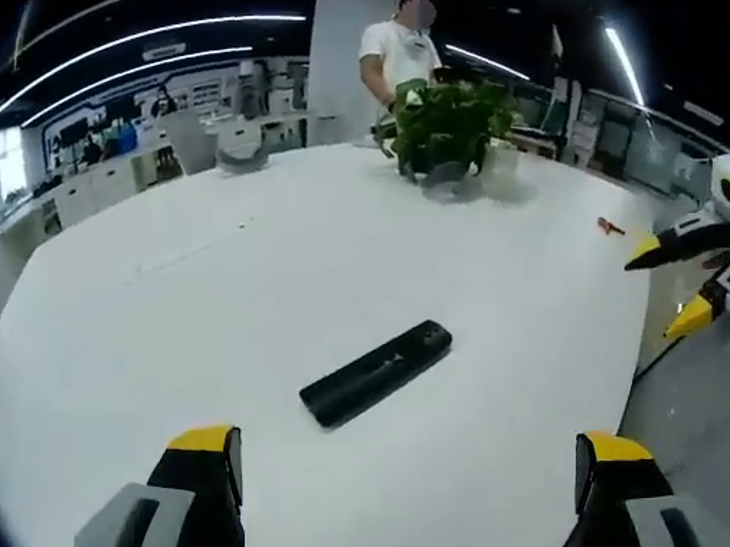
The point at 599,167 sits 386 cm from the camera.
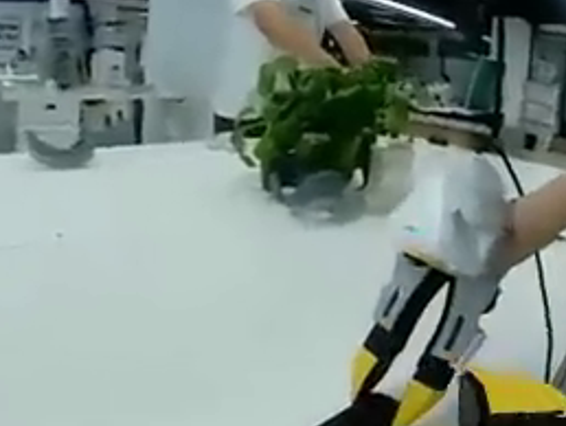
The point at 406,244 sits 30 cm from the camera.
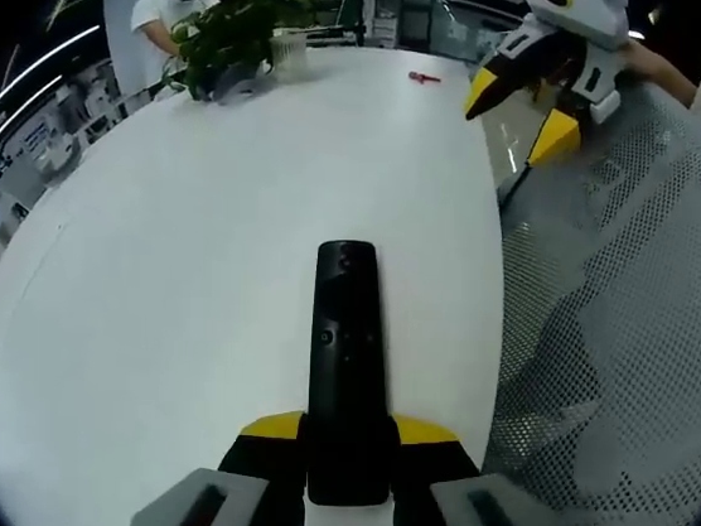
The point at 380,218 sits 20 cm from the camera.
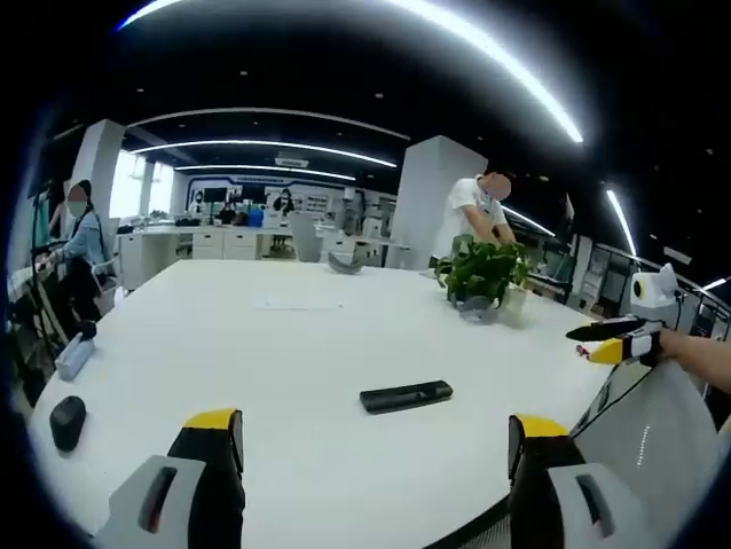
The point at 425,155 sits 306 cm from the camera.
